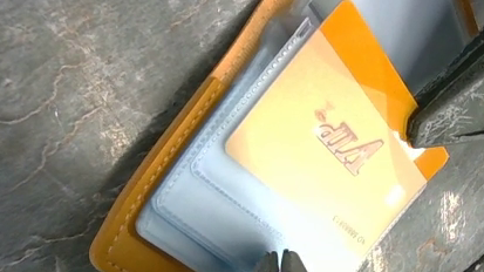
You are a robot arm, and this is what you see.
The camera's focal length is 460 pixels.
Q1. Of the two upright gridlines in a rule-of-thirds overlay, which one, left or right, is more distant from the flat orange-tan leather card holder at pixel column 125, row 258?
A) right
B) left
A1. A

Q2. To slide the thin orange plastic card at pixel column 324, row 147 away from the centre of the photo, which side of it should I push, right or left?
A) left
B) right
A2. A

